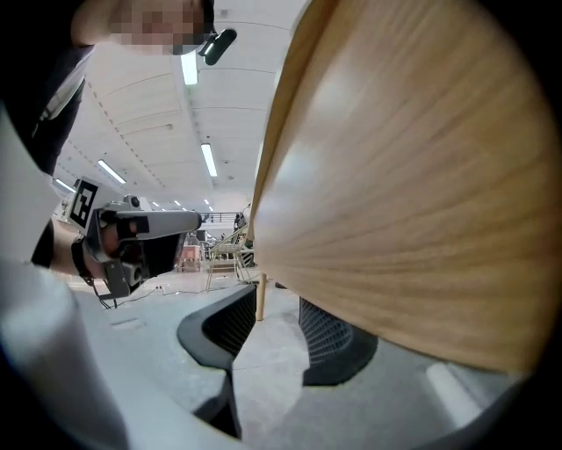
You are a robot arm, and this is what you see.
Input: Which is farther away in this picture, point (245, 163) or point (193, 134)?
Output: point (245, 163)
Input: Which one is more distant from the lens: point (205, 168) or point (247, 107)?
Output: point (205, 168)
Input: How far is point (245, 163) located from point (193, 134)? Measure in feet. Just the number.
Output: 5.2
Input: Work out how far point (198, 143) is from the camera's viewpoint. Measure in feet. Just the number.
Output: 7.7
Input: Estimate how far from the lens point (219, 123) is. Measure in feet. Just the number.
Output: 6.9
